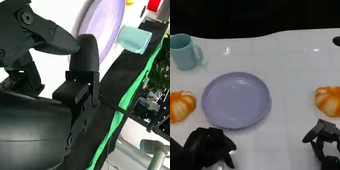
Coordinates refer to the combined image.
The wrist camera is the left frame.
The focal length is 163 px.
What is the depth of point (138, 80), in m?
1.033
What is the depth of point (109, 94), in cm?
95.2
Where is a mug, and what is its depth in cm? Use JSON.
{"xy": [133, 39], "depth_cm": 52.6}
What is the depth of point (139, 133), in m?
1.823
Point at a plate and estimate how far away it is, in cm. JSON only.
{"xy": [104, 16], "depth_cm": 37.6}
